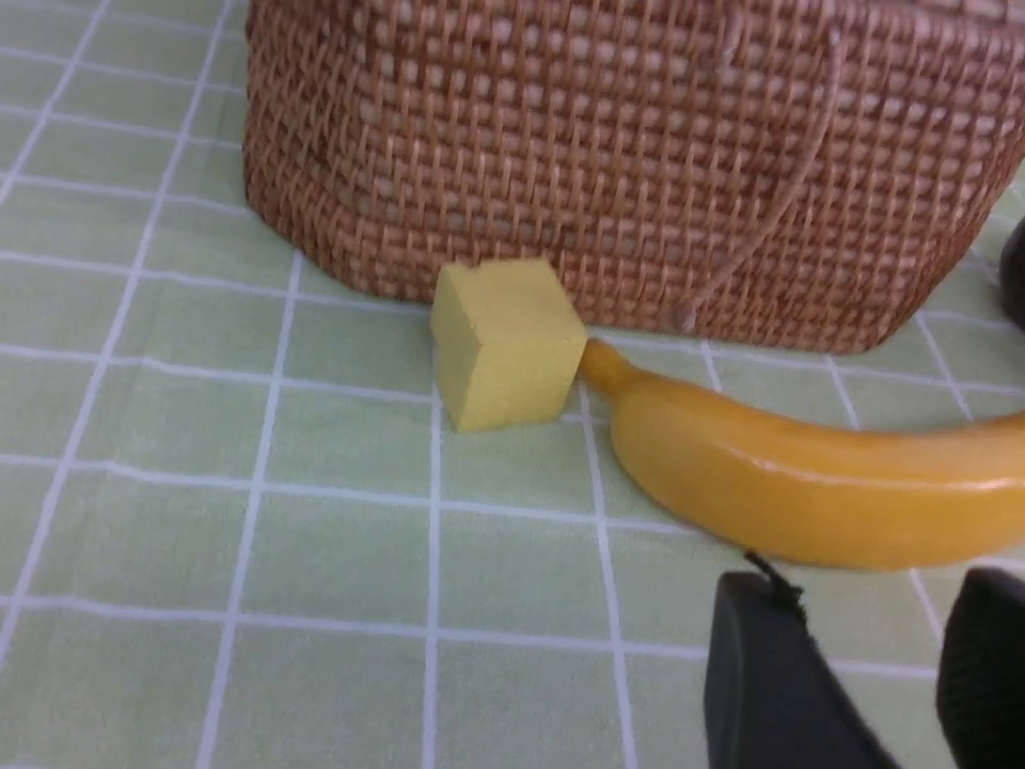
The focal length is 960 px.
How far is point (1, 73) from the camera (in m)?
0.361
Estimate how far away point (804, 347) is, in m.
0.342
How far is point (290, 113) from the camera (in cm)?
29.7
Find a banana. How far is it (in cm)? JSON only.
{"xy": [860, 486], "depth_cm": 25.2}
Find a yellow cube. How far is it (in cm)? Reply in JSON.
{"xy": [507, 343], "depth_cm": 26.1}
